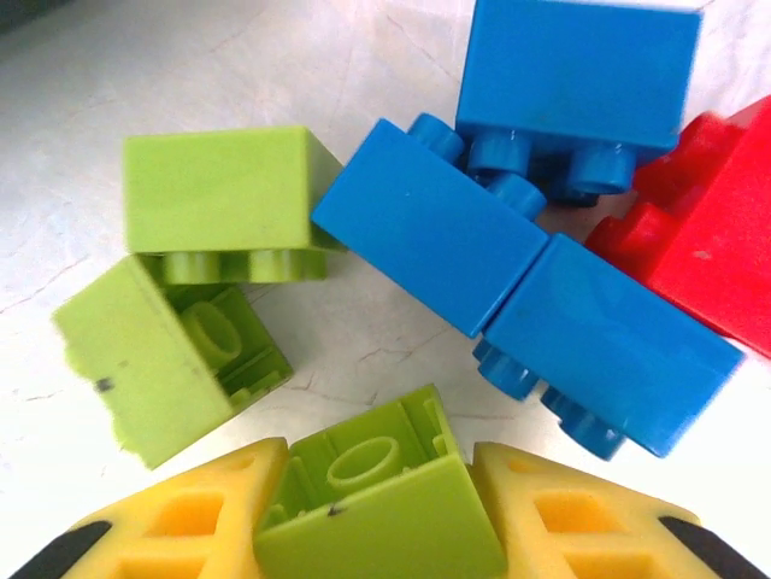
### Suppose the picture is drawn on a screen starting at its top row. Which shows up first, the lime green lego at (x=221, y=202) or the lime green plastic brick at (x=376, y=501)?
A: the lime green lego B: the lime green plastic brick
A

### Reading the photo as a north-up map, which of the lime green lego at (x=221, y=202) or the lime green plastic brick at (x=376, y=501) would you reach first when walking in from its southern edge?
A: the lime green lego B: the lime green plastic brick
B

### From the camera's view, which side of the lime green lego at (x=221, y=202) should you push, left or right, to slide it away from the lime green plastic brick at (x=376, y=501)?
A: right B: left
A

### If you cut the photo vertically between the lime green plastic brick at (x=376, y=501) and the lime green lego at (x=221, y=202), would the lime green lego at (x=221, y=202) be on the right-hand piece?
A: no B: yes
A

